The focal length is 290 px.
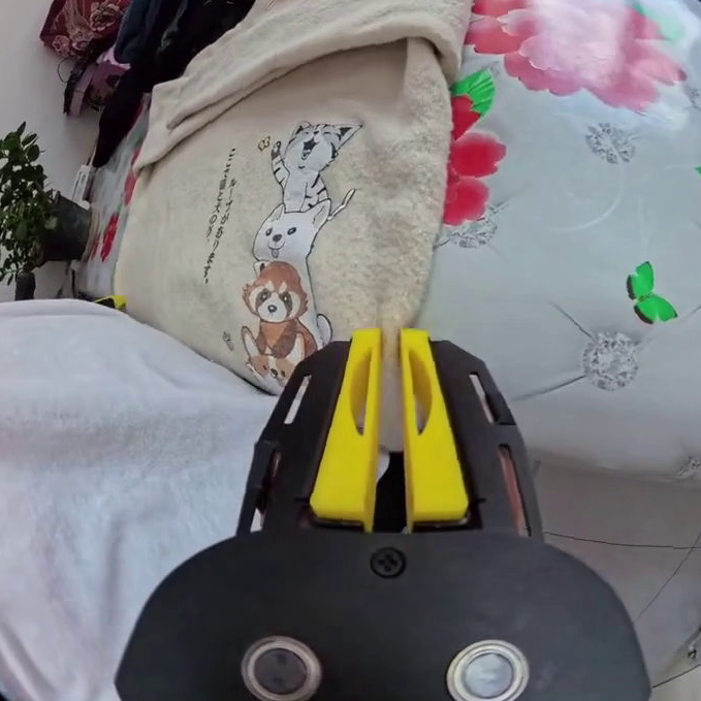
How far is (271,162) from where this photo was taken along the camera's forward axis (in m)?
0.230

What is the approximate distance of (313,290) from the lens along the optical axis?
0.675 feet

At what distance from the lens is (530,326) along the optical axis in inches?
5.74

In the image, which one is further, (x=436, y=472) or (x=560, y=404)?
(x=560, y=404)

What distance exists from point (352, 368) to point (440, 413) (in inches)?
1.33

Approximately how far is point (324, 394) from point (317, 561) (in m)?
0.050

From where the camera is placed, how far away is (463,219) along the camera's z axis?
16.2 cm

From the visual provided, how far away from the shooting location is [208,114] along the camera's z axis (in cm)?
27.9

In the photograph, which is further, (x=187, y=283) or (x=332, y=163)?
(x=187, y=283)

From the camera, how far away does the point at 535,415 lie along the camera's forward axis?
0.148 m

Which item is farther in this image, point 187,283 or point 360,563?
point 187,283

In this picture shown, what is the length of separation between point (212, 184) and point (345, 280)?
227 millimetres

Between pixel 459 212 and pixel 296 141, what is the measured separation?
6.33 inches

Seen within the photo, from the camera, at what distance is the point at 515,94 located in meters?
0.132

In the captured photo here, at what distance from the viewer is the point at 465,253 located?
163mm

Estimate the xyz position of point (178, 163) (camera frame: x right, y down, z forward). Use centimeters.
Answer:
(-25.5, -26.2, 32.4)

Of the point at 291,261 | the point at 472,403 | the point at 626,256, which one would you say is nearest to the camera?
the point at 472,403

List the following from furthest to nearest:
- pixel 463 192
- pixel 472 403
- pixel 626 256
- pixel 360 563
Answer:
1. pixel 463 192
2. pixel 626 256
3. pixel 472 403
4. pixel 360 563

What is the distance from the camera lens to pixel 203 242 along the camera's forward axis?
280mm

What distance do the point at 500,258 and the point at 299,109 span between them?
0.751 ft

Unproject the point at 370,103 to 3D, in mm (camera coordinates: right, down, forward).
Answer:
(11, -194, 178)

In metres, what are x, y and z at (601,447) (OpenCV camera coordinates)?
(0.149, 0.061, 0.127)

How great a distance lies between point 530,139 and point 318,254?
168mm
